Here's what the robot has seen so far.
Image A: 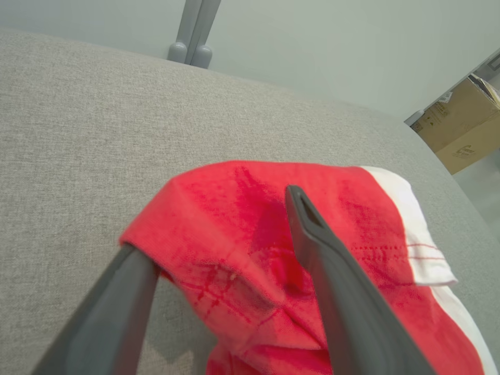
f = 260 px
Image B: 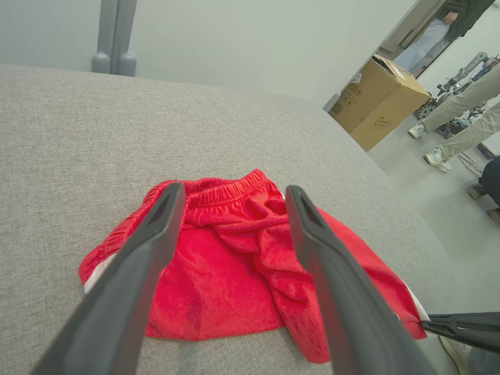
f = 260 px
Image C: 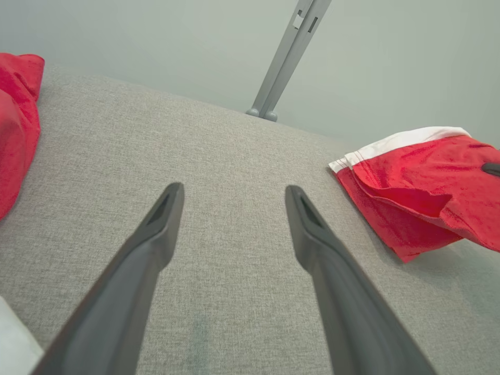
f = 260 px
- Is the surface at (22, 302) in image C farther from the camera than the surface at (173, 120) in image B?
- No.
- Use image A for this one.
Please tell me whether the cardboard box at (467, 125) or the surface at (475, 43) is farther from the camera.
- The cardboard box at (467, 125).
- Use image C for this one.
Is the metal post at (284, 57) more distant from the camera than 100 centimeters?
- No.
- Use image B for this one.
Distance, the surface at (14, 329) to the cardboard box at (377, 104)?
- 126.1 centimeters.
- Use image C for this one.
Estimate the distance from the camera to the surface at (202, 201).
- 22.4 centimeters.
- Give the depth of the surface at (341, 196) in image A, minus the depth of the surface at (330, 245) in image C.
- 4.8 centimeters.
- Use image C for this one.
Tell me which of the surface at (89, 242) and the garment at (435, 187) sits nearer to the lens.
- The surface at (89, 242).
